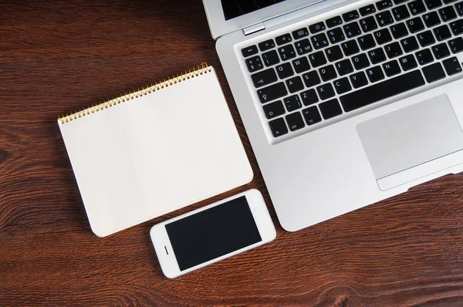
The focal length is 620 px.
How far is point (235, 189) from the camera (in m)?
0.662
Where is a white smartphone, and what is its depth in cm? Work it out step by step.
Pixel: (211, 233)
Edge pixels: (156, 253), (267, 211)
Size in pixels = sqrt((267 - 156)^2 + (253 - 211)^2) = 119 px
Real size ≈ 12.5 cm
Distance from the camera = focal length * real size / size in pixels = 620 * 12.5 / 119 = 65.1 cm
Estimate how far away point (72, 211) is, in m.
0.662
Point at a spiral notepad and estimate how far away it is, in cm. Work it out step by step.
Pixel: (153, 150)
Edge pixels: (76, 180), (232, 119)
Size in pixels = sqrt((232 - 76)^2 + (180 - 119)^2) = 168 px
Real size ≈ 17.6 cm
Distance from the camera = focal length * real size / size in pixels = 620 * 17.6 / 168 = 65.0 cm
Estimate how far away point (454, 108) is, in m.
0.651
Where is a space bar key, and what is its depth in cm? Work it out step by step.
Pixel: (382, 90)
Edge pixels: (343, 104), (422, 76)
Size in pixels = sqrt((422 - 343)^2 + (104 - 76)^2) = 84 px
Real size ≈ 8.8 cm
Distance from the camera = focal length * real size / size in pixels = 620 * 8.8 / 84 = 65.0 cm
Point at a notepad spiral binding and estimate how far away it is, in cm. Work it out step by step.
Pixel: (138, 92)
Edge pixels: (59, 119), (209, 67)
Size in pixels = sqrt((209 - 59)^2 + (119 - 67)^2) = 159 px
Real size ≈ 16.9 cm
Distance from the camera = focal length * real size / size in pixels = 620 * 16.9 / 159 = 65.9 cm
